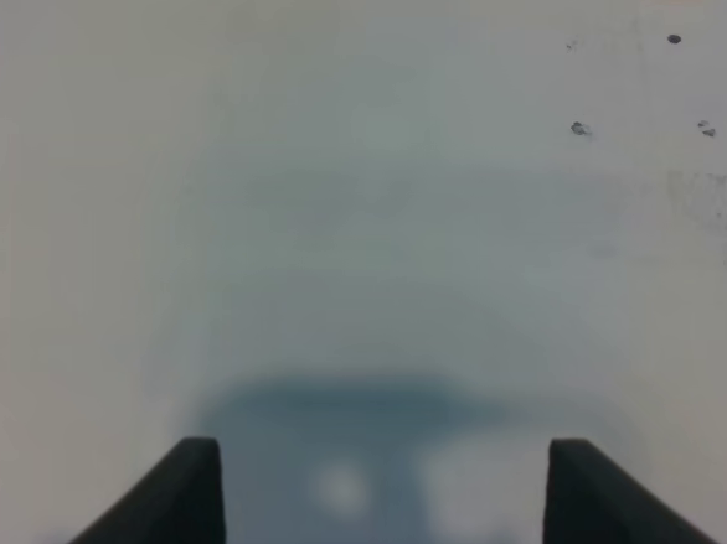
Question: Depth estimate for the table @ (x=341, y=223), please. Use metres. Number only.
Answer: 0.368

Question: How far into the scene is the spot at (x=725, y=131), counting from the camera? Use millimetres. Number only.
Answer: 417

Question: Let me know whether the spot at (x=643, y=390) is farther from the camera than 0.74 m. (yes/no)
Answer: No

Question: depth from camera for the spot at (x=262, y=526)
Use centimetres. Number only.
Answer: 29.1

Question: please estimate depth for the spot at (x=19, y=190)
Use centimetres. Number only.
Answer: 36.6

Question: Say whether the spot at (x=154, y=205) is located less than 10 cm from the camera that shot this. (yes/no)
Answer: No

